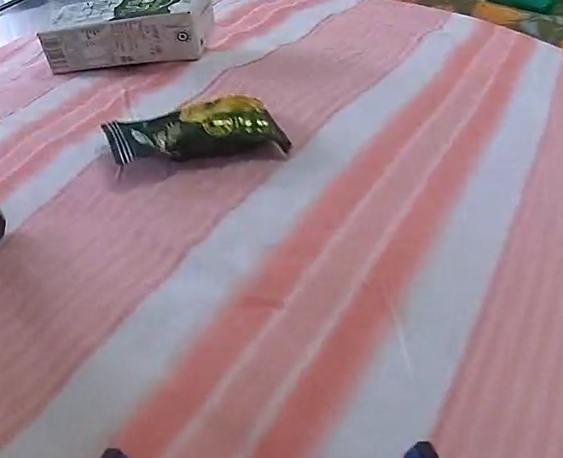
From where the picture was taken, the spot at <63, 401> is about 5.9 inches away.
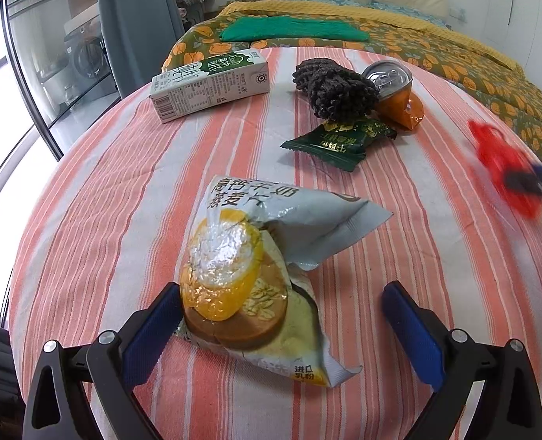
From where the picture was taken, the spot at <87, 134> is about 9.4 inches away.
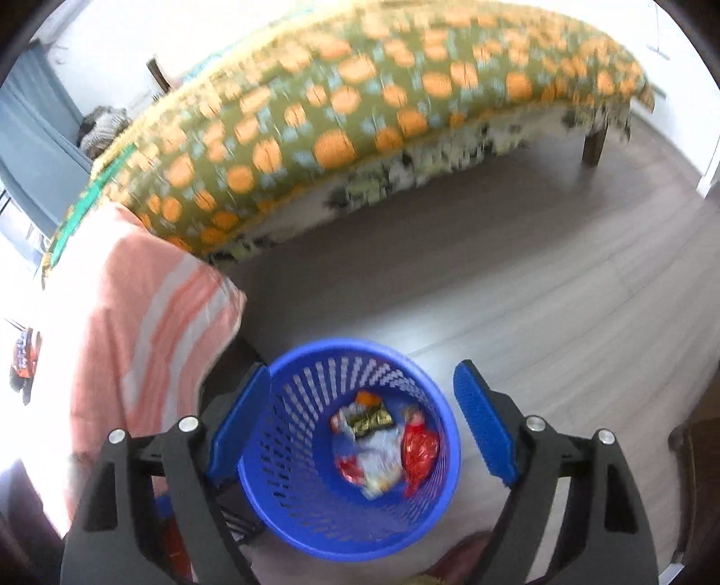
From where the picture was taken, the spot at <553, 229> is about 21.5 inches away.
